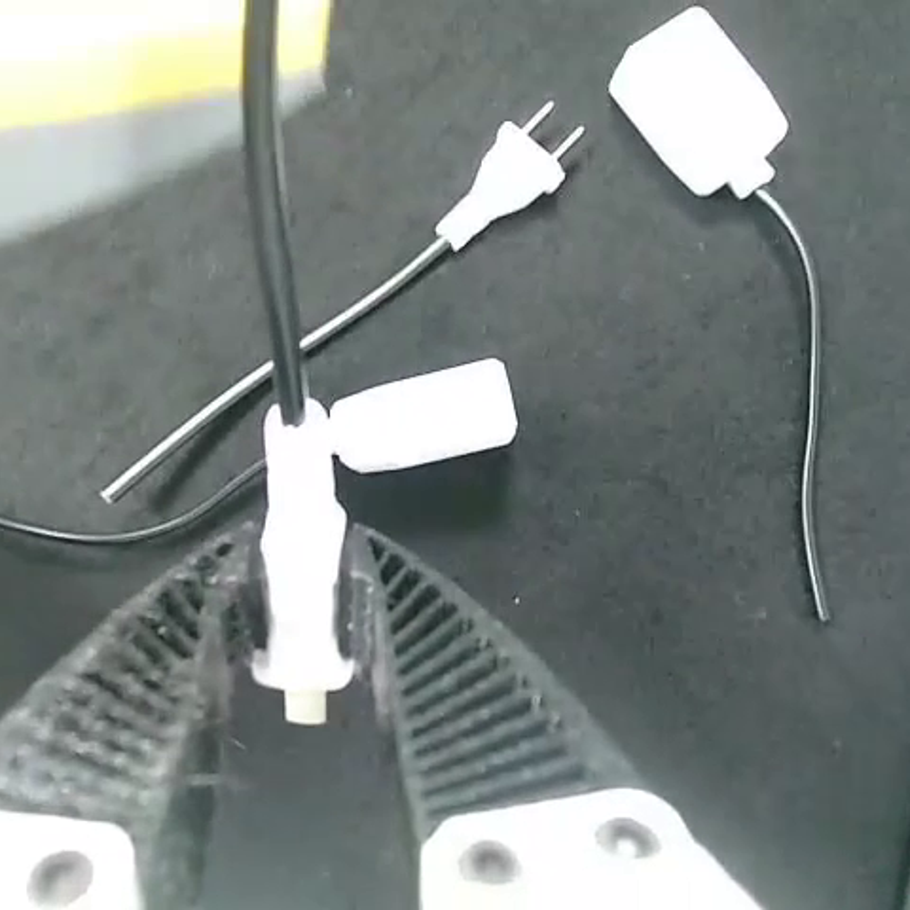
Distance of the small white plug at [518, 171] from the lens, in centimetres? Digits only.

26.4

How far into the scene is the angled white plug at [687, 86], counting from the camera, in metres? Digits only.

0.259

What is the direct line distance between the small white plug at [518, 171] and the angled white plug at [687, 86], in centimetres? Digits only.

5.5

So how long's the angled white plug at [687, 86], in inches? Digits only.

2.3

